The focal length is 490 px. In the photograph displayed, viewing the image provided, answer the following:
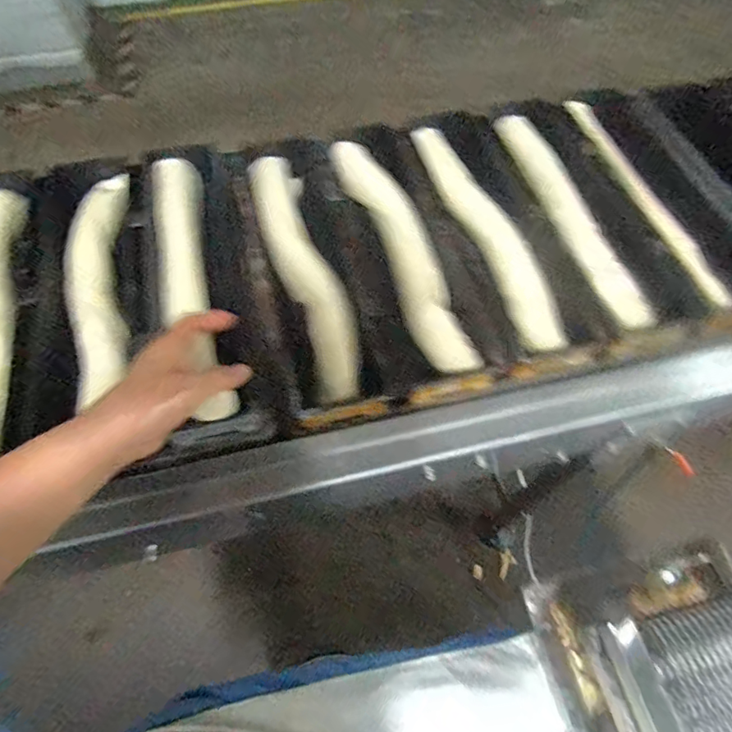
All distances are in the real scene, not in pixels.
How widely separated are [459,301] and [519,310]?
66mm

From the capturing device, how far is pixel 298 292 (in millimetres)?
546

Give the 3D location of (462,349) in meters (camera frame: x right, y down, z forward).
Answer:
(0.098, -0.016, 0.499)

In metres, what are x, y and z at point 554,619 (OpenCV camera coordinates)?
(0.229, 0.309, 0.596)

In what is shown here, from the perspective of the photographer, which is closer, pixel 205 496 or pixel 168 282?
pixel 205 496

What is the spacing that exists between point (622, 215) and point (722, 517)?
85.4 cm

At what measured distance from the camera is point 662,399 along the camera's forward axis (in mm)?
540

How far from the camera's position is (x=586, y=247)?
0.568 meters

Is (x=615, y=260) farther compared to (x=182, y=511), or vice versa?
(x=615, y=260)

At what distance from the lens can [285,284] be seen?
0.549 m

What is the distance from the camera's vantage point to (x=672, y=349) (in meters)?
0.521

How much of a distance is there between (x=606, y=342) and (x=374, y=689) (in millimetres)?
431

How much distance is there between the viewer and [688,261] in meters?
0.552

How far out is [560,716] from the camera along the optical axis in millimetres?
544

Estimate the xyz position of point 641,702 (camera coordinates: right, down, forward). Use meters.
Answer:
(0.250, 0.306, 0.444)

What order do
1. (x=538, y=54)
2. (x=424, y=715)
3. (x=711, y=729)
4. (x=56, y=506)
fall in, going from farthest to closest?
(x=538, y=54)
(x=424, y=715)
(x=711, y=729)
(x=56, y=506)

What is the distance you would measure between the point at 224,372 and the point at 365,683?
14.05 inches

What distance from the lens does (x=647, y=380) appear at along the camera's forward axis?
1.740 ft

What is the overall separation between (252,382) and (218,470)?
11.2 centimetres

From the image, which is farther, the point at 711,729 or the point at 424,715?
the point at 424,715

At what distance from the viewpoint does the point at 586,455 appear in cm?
62.1

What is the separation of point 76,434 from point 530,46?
2.534 m

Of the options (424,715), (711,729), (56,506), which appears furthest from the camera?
(424,715)
